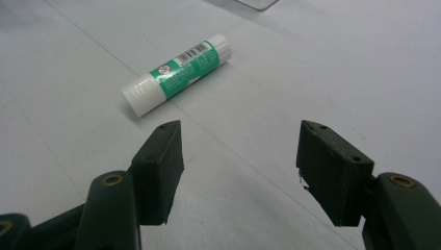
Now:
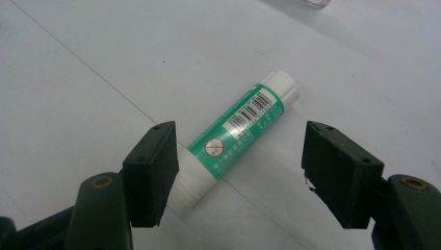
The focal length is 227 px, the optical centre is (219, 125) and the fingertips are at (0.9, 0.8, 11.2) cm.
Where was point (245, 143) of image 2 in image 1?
[187, 70]
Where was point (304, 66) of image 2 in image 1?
[244, 42]
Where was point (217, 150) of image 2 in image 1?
[166, 71]
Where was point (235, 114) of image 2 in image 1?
[182, 53]
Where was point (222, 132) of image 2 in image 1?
[171, 62]
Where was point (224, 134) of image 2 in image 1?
[172, 63]
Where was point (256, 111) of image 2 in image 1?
[196, 52]
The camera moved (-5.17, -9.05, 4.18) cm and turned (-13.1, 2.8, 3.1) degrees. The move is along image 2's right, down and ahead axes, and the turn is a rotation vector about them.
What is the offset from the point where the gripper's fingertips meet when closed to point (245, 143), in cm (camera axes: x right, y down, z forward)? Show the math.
Match in image 1: (187, 70)
Lens distortion: small
With the camera's turn undone = (187, 70) rotated by (13.1, -2.8, -3.1) degrees = (168, 12)
Disparity in y = 12 − 143 = -131 px
Pixels from centre = 12 − 125 = -113 px
Depth = (focal length × move down − pixels from centre × move ahead) / disparity = (227 × (-9.05) − (-113) × 4.18) / (-131) = (-2054.35 − (-472.34)) / (-131) = -1582.01 / (-131) = 12.1 cm
Right of the camera = (x − centre x) × depth / focal length = (245 − 219) × 12.1 / 227 = 1.4 cm
Down from the camera = (y − centre y) × depth / focal length = (143 − 125) × 12.1 / 227 = 1.0 cm
From the fingertips = (right, down, depth) − fingertips = (1.4, 1.0, 12.1) − (0.9, 0.8, 11.2) = (0.5, 0.2, 0.9) cm
Between the fingers? maybe
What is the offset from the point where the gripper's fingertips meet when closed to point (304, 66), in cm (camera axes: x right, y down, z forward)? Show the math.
Match in image 1: (244, 42)
Lens distortion: small
With the camera's turn undone = (244, 42) rotated by (13.1, -2.8, -3.1) degrees = (229, -24)
Disparity in y = -24 − 66 = -90 px
Pixels from centre = -24 − 125 = -149 px
Depth = (focal length × move down − pixels from centre × move ahead) / disparity = (227 × (-9.05) − (-149) × 4.18) / (-90) = (-2054.35 − (-622.82)) / (-90) = -1431.53 / (-90) = 15.9 cm
Right of the camera = (x − centre x) × depth / focal length = (304 − 219) × 15.9 / 227 = 6.0 cm
Down from the camera = (y − centre y) × depth / focal length = (66 − 125) × 15.9 / 227 = -4.1 cm
From the fingertips = (right, down, depth) − fingertips = (6.0, -4.1, 15.9) − (0.9, 0.8, 11.2) = (5.1, -4.9, 4.7) cm
Between the fingers? no
